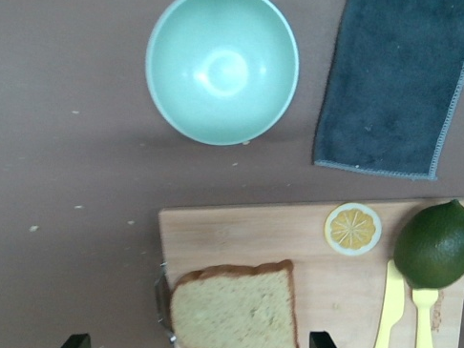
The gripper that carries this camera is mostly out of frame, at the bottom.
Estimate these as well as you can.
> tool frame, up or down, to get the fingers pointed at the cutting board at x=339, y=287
Down
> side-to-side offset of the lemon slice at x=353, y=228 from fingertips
Right: 5.8 in
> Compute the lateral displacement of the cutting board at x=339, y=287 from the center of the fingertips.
Right: 5.5 in
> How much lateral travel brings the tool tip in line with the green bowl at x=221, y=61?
Right: 0.4 in
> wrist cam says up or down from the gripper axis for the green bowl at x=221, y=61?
Up
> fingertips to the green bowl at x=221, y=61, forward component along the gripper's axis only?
Approximately 8.6 in
